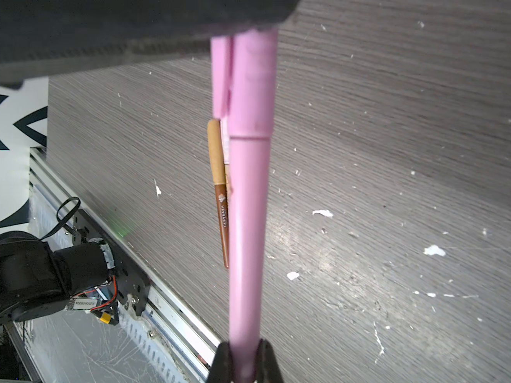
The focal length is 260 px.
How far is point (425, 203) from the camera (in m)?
0.168
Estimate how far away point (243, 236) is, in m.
0.074
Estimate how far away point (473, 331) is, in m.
0.163
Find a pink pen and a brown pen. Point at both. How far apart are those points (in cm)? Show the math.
Pink pen: pixel (246, 53), depth ≈ 6.0 cm
Brown pen: pixel (215, 130), depth ≈ 24.4 cm
Gap in the image plane ≈ 4.5 cm
Depth gap = 24.4 - 6.0 = 18.4 cm
Straight-line distance = √(gap in the image plane² + depth gap²) = √(4.5² + 18.4²) = 18.9 cm
